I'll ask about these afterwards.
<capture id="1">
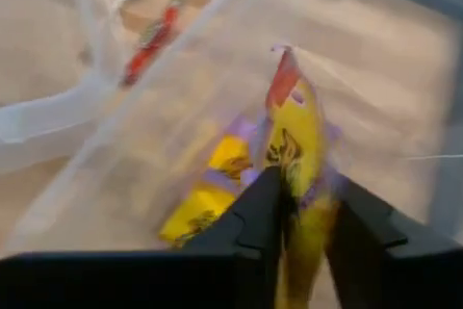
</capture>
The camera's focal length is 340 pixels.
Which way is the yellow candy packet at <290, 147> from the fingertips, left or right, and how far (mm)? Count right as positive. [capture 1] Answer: -5
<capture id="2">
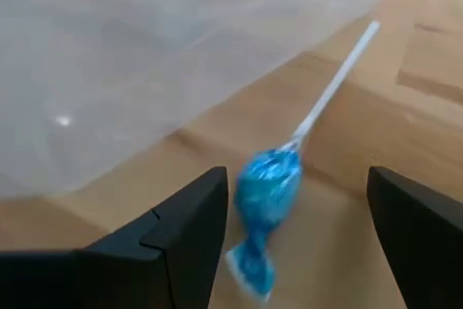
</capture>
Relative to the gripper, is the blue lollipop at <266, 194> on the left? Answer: Yes.
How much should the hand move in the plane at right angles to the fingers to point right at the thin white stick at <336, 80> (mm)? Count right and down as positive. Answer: (+14, -26)
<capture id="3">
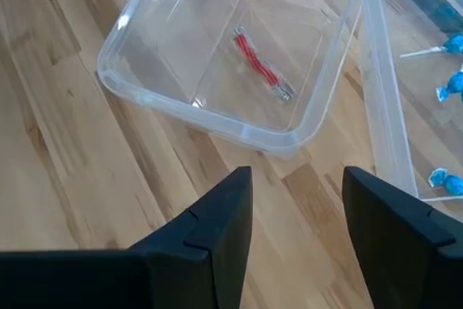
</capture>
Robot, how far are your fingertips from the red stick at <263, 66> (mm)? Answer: 331
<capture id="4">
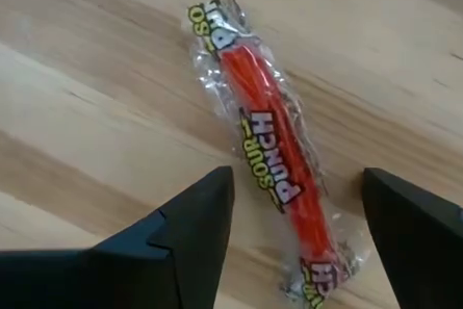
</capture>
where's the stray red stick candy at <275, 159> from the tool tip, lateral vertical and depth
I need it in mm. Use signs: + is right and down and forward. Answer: (-9, -13, -12)
